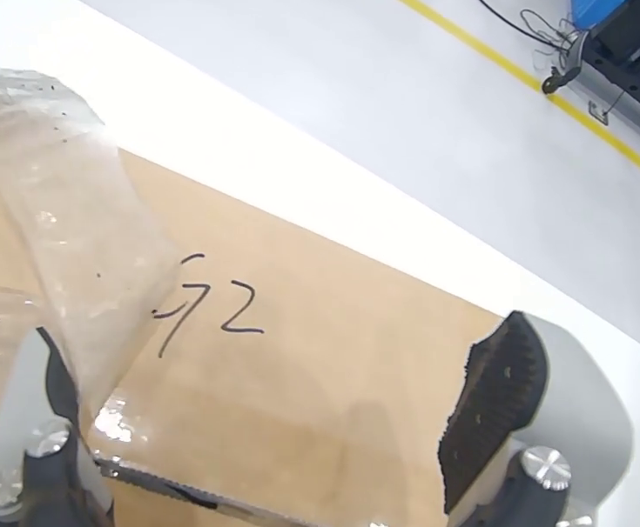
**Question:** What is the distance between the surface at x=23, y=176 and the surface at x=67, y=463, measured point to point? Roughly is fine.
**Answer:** Going straight from the surface at x=23, y=176 to the surface at x=67, y=463 covers 118 mm.

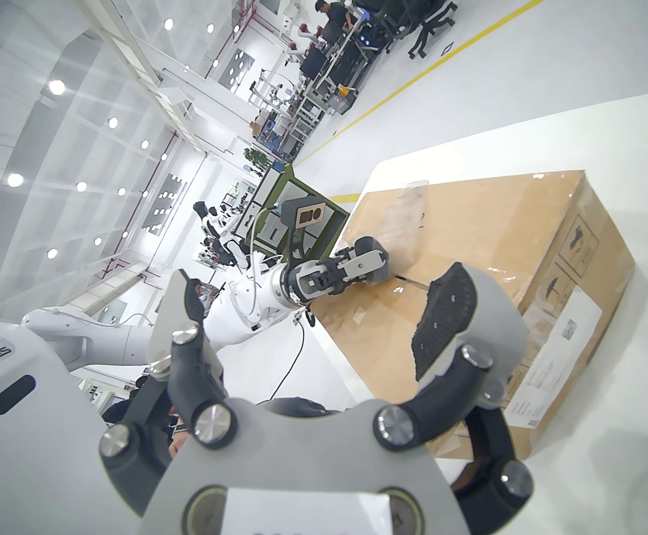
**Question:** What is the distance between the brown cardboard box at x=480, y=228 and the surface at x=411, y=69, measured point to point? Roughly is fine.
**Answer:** Going straight from the brown cardboard box at x=480, y=228 to the surface at x=411, y=69 covers 3504 mm.

